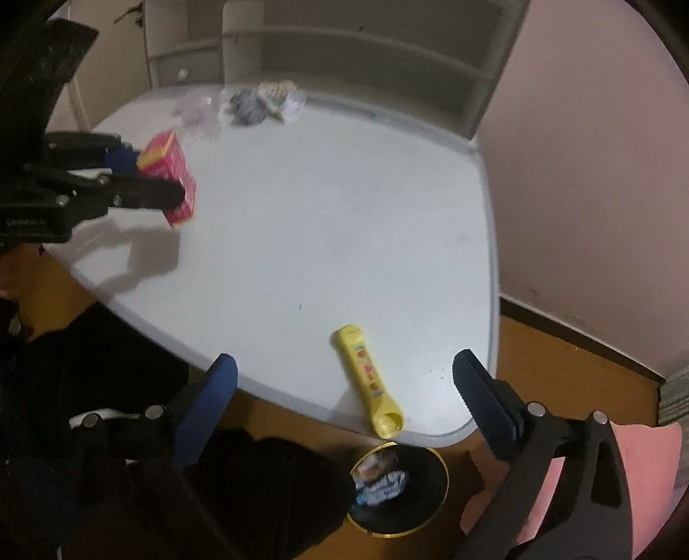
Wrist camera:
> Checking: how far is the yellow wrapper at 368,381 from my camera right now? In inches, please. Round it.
Roughly 6 in.
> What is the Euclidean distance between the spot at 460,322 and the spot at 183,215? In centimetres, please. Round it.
Roughly 21 cm.
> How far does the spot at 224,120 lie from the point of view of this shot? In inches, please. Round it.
Roughly 12 in.
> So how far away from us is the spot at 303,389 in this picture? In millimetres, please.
Roughly 159 mm.
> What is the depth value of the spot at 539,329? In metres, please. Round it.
Roughly 0.97 m.
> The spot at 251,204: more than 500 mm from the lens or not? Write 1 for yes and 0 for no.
0
